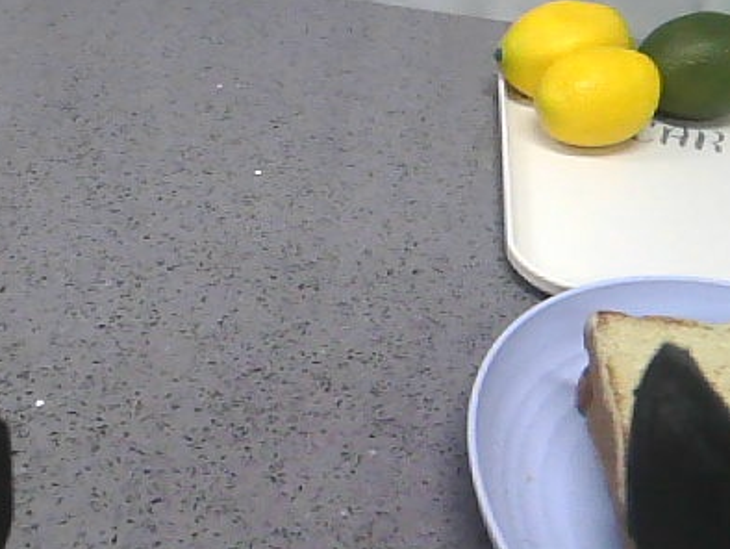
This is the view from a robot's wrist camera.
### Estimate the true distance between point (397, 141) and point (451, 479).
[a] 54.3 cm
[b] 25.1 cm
b

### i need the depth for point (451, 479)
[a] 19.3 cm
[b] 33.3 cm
b

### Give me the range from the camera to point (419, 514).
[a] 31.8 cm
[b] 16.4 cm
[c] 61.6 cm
a

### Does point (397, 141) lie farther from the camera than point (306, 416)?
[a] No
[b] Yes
b

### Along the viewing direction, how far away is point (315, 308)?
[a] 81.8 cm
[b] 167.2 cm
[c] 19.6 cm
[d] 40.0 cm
d

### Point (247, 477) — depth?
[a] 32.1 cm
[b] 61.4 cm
a

